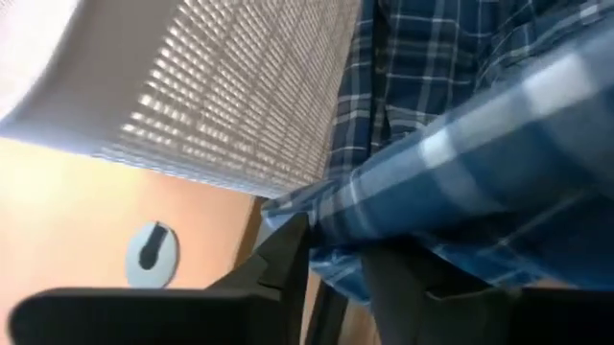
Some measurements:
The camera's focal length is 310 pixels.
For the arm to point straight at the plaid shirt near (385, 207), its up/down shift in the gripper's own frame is 0.021m up.
